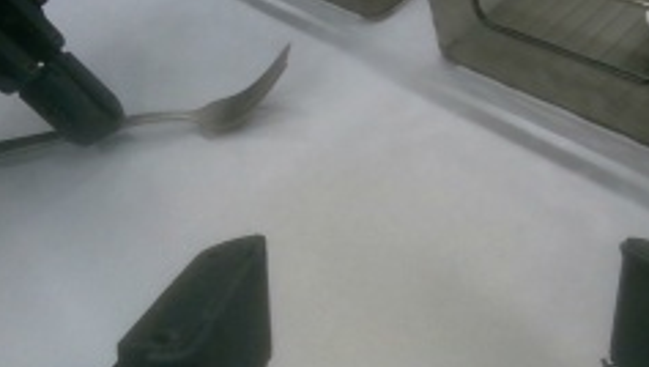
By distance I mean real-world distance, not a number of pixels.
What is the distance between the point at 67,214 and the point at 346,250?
149mm

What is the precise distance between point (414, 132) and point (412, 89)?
3.0 centimetres

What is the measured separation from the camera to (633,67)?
24.2 centimetres

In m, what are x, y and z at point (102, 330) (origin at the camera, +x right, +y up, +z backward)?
(-0.089, -0.059, -0.245)

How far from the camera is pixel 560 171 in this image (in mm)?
224

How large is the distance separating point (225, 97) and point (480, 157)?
146mm

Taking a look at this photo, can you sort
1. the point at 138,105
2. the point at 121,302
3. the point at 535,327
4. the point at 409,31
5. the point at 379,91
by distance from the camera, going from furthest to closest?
the point at 138,105
the point at 409,31
the point at 379,91
the point at 121,302
the point at 535,327

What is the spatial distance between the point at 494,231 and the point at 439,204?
0.026 m

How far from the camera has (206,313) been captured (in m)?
0.076

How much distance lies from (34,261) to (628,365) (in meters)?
0.267

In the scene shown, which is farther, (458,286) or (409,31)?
(409,31)

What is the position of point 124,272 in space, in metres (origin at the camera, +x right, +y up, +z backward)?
(-0.085, -0.039, -0.263)

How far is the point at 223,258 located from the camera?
0.302 feet

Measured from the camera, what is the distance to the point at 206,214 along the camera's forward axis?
270 mm

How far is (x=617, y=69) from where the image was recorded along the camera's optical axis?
0.205 metres

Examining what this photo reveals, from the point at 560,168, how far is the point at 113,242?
0.196 metres

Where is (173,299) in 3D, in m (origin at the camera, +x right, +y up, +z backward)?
(-0.020, -0.016, -0.081)

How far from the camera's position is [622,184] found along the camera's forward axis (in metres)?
0.211

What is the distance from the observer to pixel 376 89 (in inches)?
11.46

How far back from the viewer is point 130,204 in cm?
29.2

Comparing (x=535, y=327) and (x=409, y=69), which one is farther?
(x=409, y=69)

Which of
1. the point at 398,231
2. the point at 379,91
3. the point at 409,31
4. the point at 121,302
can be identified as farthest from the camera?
the point at 409,31

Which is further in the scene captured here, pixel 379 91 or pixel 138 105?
pixel 138 105
